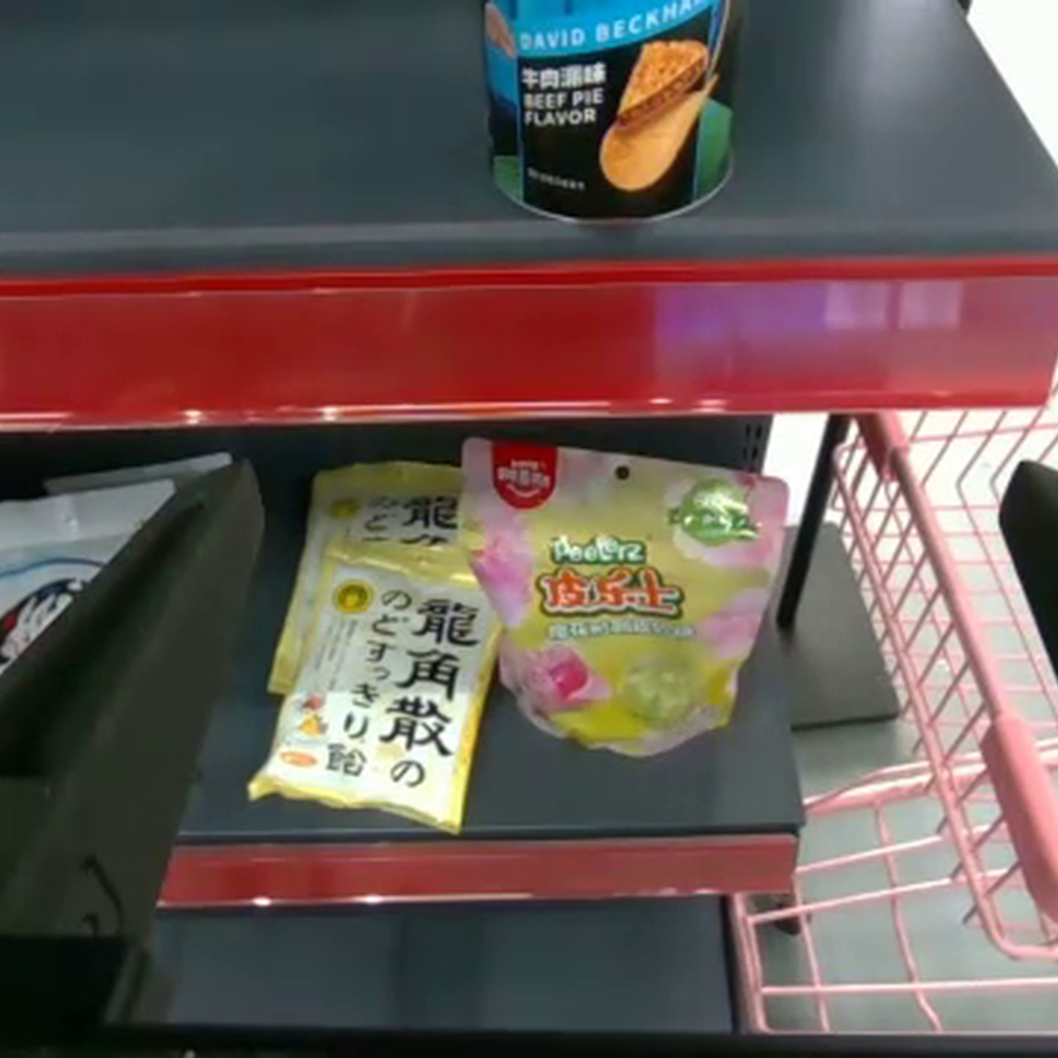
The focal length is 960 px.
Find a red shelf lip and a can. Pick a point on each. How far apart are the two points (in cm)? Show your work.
Red shelf lip: pixel (224, 877), depth ≈ 59.5 cm
Can: pixel (609, 72), depth ≈ 22.4 cm
Gap across the image ≈ 39.2 cm
Depth gap = 59.5 - 22.4 = 37.1 cm
Total distance = sqrt(gap across the image^2 + depth gap^2) = sqrt(39.2^2 + 37.1^2) = 54.0 cm
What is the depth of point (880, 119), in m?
0.279
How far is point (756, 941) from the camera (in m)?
0.990
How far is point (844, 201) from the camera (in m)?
0.258
